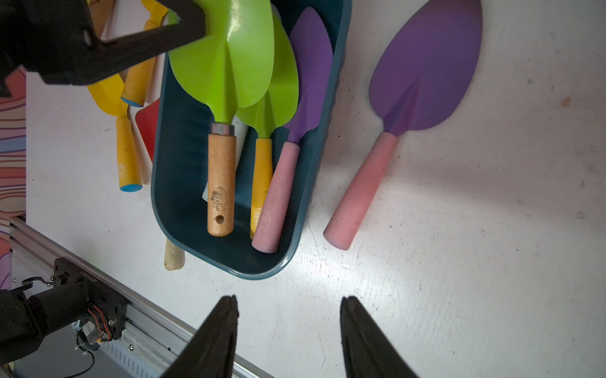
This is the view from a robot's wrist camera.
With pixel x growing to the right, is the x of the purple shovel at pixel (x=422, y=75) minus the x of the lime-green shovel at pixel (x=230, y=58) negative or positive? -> positive
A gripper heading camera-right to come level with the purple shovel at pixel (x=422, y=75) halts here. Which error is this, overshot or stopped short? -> stopped short
